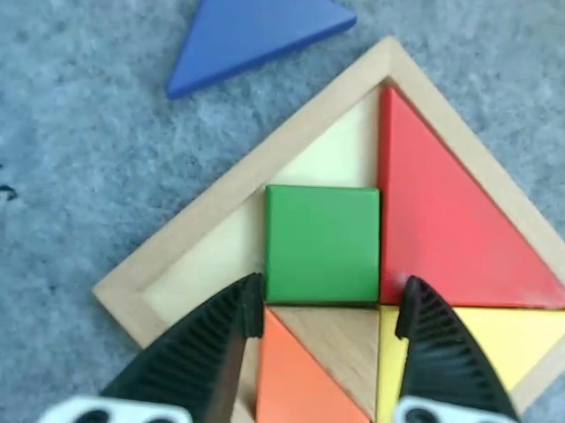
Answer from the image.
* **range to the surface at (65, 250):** 4.8 inches
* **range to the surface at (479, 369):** 3.2 inches
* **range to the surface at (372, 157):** 5.2 inches
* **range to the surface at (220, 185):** 4.7 inches
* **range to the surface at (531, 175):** 5.6 inches
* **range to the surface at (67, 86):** 4.8 inches
